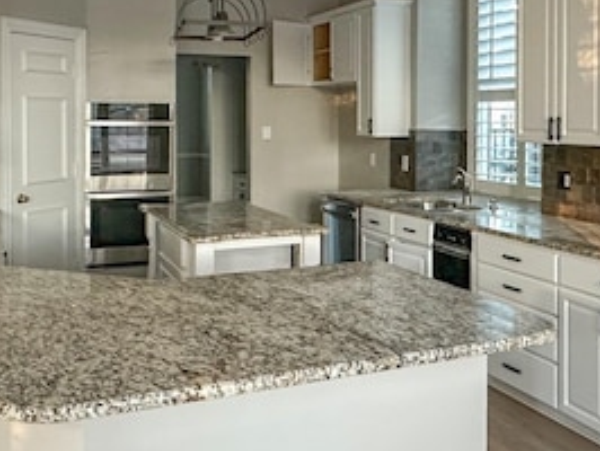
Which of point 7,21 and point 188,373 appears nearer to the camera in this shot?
point 188,373

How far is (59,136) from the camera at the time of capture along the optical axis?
17.8 feet

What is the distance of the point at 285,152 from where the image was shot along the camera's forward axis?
6.79 meters

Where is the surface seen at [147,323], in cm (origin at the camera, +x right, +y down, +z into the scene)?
(-41, 26, 218)

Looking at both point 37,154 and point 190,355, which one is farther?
point 37,154

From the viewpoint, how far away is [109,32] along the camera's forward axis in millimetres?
5686

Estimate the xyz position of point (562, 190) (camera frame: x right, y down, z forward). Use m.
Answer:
(1.50, -0.21, 4.48)

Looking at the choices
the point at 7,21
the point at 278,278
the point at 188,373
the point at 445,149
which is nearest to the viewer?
the point at 188,373

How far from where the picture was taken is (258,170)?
6705 millimetres

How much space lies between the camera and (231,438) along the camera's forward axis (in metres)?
2.07

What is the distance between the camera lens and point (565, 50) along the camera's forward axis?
3.91 metres

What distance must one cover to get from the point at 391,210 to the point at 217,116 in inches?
83.2

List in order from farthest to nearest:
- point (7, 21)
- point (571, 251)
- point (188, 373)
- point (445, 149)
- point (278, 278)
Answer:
point (445, 149) → point (7, 21) → point (571, 251) → point (278, 278) → point (188, 373)

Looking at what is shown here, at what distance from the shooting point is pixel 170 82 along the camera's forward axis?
19.3ft

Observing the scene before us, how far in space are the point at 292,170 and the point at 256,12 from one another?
1384 mm

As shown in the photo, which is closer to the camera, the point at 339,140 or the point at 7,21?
the point at 7,21

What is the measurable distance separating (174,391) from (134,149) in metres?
4.33

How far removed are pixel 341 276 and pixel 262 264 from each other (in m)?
1.33

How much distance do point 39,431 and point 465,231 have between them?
277cm

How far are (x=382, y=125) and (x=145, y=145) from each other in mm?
1759

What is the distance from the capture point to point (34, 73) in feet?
16.8

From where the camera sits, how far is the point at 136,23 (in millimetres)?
5772

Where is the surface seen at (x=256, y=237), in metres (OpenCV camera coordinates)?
(-0.21, 0.05, 3.80)
